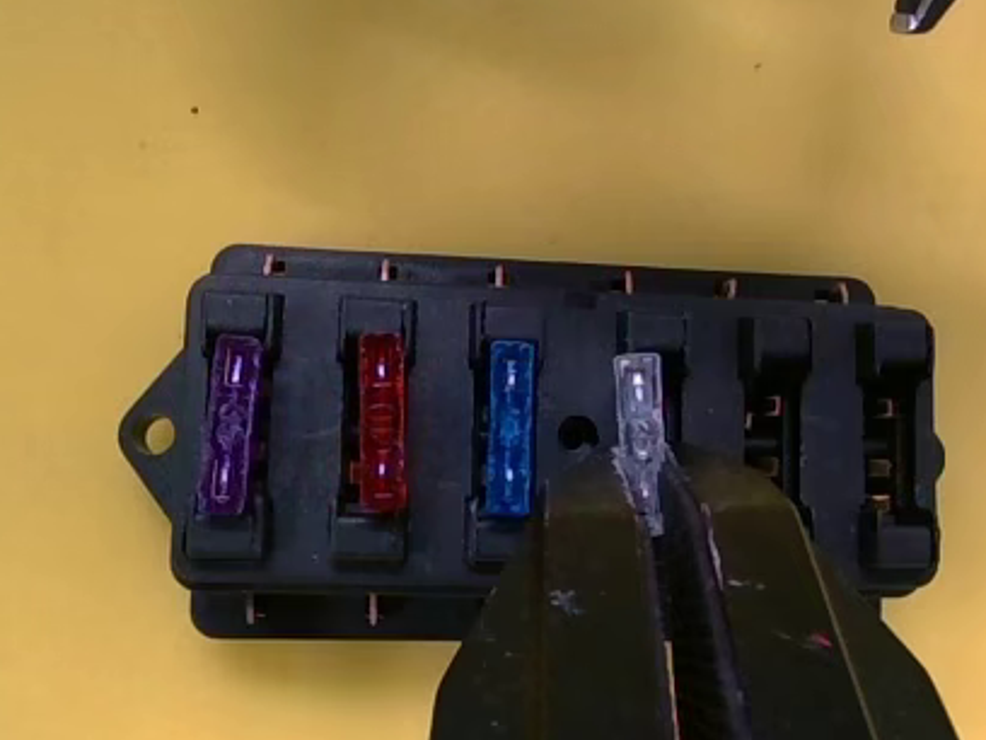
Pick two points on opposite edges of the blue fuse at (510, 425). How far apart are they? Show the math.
Physical size ≈ 2.0 cm
Edges: (507, 519), (513, 340)
Size in the image = √((513 − 507)² + (519 − 340)²) = 179 px
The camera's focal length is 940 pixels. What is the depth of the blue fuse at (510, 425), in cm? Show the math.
Distance from the camera = focal length × physical size ÷ size in the image = 940 × 2.0 ÷ 179 = 10.5 cm
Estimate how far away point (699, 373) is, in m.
0.112
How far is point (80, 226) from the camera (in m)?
0.129
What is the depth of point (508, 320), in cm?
10.9
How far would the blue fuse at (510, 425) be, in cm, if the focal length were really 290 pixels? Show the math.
Distance from the camera = focal length × physical size ÷ size in the image = 290 × 2.0 ÷ 179 = 3.2 cm
